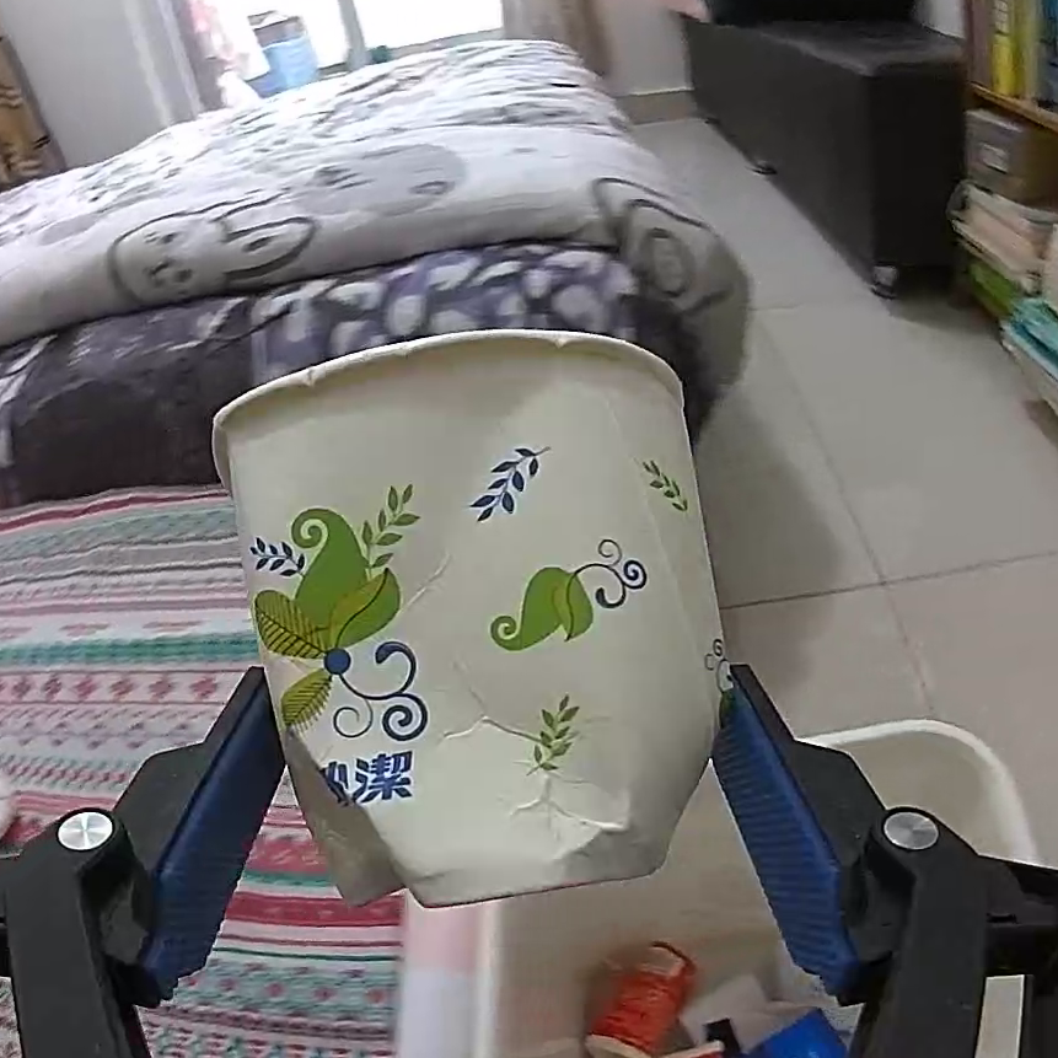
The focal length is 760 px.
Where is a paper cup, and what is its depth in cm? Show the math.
Position in the image: (478, 573)
Edges: (262, 653), (712, 576)
Apparent size = sqrt((712 - 262)^2 + (653 - 576)^2) = 457 px
Real size ≈ 6.7 cm
Depth = focal length * real size / apparent size = 760 * 6.7 / 457 = 11.1 cm
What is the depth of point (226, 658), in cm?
39.2
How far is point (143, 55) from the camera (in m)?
2.098
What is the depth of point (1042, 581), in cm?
61.8
